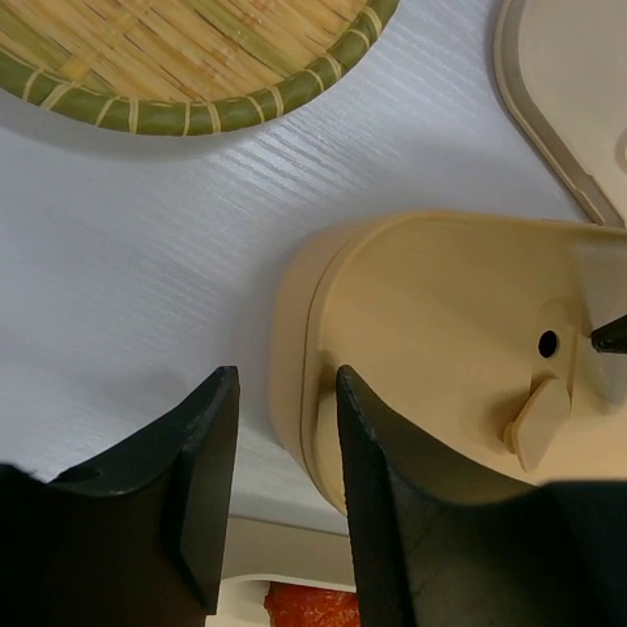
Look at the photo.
Along the gripper's pointing direction, how far is the fingertip plane from the woven yellow plate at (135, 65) in inches? Format: JSON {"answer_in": 2.7}
how far left-right is the woven yellow plate relative to the hand
Give it in inches. Format: JSON Use signs: + is right. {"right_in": -1.7}
Is the orange food positioned less than 2.2 inches from the arm's fingertips? Format: JSON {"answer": false}
